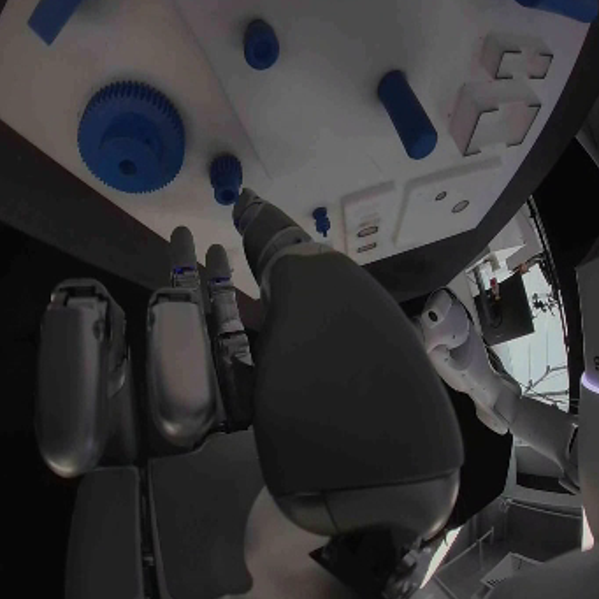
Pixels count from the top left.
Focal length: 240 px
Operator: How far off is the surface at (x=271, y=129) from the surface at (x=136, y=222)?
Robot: 0.136 m
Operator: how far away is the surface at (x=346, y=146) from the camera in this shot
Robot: 0.132 m
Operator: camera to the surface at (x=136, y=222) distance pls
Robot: 0.164 m
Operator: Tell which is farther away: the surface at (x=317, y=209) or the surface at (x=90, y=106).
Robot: The surface at (x=317, y=209)
